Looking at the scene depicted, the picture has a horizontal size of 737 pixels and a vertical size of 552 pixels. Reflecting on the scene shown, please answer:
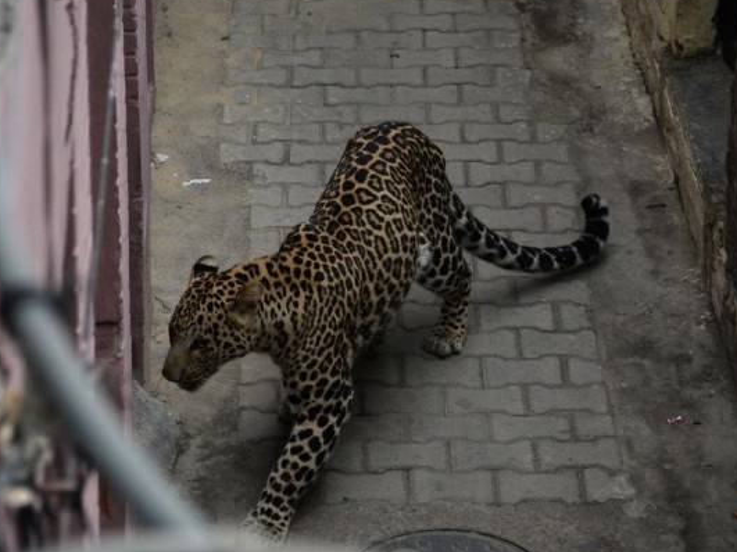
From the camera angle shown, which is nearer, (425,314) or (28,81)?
(28,81)

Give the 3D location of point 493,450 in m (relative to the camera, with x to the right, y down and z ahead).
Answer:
(0.49, 0.69, 8.58)

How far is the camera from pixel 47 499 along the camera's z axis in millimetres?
2902

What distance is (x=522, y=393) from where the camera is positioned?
8.94 metres

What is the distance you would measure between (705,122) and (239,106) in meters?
2.38

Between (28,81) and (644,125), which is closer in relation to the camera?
(28,81)

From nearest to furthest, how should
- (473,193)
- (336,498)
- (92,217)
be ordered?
(92,217)
(336,498)
(473,193)

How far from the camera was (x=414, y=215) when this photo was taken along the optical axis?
899 cm

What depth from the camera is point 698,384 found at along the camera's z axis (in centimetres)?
901

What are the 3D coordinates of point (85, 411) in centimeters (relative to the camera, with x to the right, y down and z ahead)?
(-23, 11, 175)

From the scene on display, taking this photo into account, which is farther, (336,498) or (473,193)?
(473,193)

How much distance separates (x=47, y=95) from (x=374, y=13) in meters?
8.07

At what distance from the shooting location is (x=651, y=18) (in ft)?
36.3

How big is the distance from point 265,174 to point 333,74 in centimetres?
111

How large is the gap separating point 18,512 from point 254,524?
536 centimetres

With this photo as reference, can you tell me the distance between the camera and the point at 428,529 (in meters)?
8.15

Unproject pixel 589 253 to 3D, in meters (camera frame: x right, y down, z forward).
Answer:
(0.98, -0.10, 9.65)

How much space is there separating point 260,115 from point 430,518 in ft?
10.9

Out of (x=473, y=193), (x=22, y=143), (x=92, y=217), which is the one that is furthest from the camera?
(x=473, y=193)

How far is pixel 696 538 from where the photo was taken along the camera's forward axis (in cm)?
813

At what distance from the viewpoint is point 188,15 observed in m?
11.9

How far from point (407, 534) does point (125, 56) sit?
6.78ft

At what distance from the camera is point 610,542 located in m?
8.10
